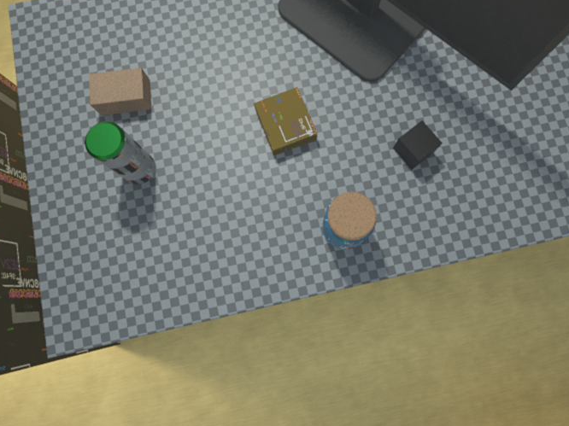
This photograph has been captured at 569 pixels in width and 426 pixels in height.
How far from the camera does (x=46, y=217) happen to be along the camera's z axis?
0.703 meters

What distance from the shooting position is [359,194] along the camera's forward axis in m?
0.586

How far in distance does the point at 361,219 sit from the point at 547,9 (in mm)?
313

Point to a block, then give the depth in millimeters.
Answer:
(417, 144), 656 millimeters

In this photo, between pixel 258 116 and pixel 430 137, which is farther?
pixel 258 116

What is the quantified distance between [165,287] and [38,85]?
1.318 feet

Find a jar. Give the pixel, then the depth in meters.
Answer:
(349,220), 0.580 meters

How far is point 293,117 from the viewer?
69.0cm

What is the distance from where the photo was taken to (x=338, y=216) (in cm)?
58.2

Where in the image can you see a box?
[120,91]

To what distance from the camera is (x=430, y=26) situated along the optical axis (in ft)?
2.087

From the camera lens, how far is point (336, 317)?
4.165 feet

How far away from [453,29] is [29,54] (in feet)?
2.227

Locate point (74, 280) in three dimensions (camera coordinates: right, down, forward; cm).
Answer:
(-31.7, 10.2, 68.3)

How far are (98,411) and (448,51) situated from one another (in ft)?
4.065

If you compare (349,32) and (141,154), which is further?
(349,32)

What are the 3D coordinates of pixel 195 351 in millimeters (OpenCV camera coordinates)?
(-250, 389, 1266)

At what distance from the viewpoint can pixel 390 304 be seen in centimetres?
127.1

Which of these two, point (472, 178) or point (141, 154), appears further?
point (472, 178)

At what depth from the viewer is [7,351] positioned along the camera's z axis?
0.800 m
